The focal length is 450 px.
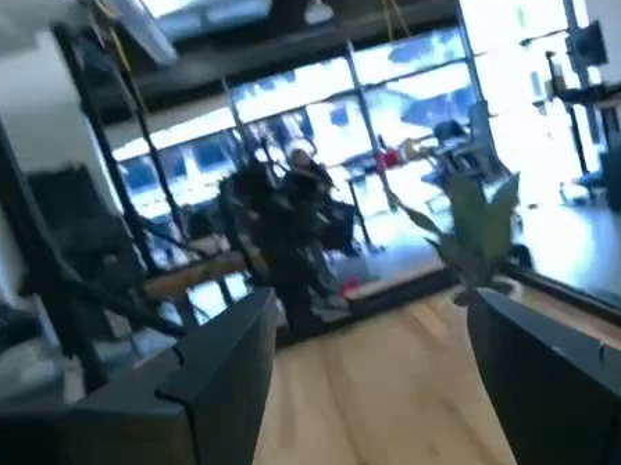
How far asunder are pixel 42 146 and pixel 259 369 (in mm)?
4595

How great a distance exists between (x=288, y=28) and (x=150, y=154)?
183.4cm

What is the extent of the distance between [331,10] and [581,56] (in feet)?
7.702

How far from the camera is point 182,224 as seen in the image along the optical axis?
2.132m

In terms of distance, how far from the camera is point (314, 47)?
175.27 inches

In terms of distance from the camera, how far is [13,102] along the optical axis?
3956 millimetres

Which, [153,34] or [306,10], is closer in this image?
[153,34]

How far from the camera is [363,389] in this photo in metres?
0.584

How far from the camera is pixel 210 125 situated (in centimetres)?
455.6

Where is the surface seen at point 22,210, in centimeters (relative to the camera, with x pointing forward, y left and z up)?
(70.8, 43.0, 3.4)

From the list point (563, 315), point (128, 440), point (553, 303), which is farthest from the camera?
point (553, 303)

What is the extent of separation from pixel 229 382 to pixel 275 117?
4.637m

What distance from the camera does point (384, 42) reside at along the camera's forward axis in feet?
14.524

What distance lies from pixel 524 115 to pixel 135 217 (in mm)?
3696

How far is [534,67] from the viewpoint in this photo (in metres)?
4.198

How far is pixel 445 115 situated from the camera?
4505 mm

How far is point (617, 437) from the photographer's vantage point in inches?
2.28

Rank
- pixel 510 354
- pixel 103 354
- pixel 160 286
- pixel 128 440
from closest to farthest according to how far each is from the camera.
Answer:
pixel 128 440, pixel 510 354, pixel 103 354, pixel 160 286

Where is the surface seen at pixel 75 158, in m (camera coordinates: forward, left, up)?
(4.040, 2.017, 0.637)

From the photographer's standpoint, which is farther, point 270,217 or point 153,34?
point 153,34

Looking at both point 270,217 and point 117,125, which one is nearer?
point 270,217

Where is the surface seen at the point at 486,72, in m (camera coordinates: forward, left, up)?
(4.322, -1.739, 1.573)

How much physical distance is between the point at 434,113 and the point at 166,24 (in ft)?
8.912
